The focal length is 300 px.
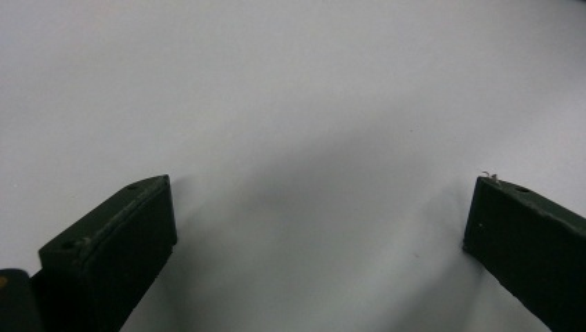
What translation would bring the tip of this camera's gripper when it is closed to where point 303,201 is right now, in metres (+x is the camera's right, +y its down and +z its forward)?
(-0.006, 0.006, 0.002)

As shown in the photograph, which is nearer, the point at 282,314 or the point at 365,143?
the point at 282,314

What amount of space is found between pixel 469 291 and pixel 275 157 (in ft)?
0.278

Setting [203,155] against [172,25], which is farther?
[172,25]

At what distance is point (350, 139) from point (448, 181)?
4.2 cm

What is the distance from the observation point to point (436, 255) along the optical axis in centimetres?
10.7

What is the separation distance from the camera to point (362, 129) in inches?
5.06

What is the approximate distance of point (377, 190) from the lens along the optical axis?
0.117 m

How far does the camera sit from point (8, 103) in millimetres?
136

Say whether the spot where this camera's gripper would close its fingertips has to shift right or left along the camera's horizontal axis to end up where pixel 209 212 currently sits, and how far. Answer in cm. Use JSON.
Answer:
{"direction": "left", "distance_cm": 4.2}

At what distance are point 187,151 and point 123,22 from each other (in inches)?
3.47

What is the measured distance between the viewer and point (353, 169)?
0.121m

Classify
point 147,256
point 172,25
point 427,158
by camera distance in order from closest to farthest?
point 147,256
point 427,158
point 172,25

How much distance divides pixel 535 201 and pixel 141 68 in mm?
160

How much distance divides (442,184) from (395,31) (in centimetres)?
8.4

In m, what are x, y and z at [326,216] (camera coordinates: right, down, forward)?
(0.013, 0.019, 0.113)

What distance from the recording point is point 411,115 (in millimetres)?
131

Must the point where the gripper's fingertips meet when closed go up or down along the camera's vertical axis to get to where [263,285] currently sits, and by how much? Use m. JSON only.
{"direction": "down", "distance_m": 0.034}

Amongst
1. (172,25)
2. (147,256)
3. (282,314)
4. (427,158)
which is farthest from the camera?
(172,25)

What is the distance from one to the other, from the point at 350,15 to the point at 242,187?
0.107 m

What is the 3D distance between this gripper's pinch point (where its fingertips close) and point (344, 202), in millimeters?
12

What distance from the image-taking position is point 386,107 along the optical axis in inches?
5.24

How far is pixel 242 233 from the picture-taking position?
111mm

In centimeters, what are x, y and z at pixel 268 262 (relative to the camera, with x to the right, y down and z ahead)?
(-0.9, 3.4, 10.6)

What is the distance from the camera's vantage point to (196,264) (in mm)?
106

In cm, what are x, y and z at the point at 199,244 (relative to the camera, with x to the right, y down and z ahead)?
(-3.4, 2.8, 10.9)
